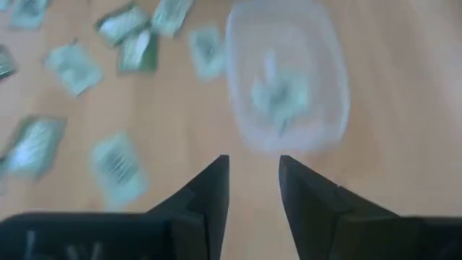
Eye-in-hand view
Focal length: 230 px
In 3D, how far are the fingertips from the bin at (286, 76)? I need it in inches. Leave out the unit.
6.2

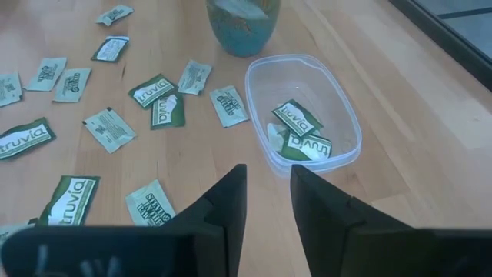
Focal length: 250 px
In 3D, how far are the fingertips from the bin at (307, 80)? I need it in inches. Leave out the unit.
9.3

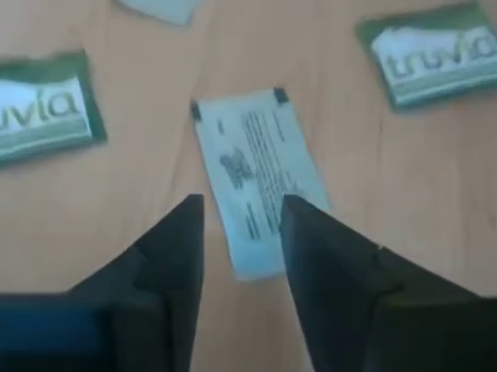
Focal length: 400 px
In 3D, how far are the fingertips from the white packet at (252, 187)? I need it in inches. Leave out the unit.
0.8

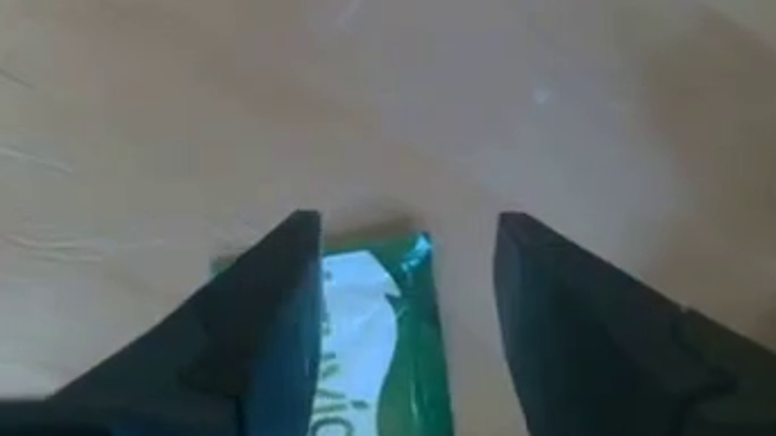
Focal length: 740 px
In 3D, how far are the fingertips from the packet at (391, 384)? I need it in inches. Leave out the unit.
1.6

